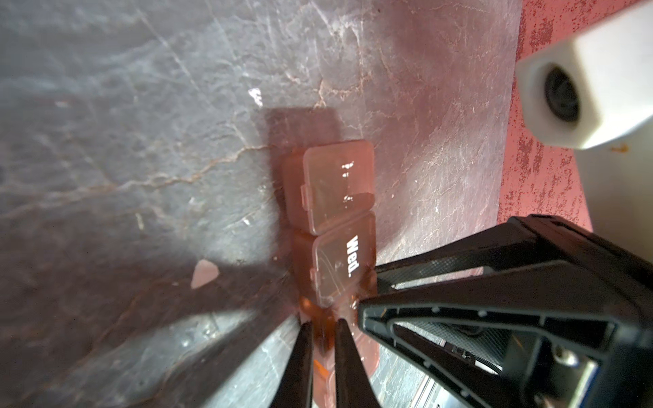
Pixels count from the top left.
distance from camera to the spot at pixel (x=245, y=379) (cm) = 9.4
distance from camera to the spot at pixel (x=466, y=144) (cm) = 27.7
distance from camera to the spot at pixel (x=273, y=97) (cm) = 8.7
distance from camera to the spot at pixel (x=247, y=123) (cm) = 8.1
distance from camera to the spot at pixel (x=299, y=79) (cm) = 9.4
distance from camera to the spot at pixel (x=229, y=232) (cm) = 8.1
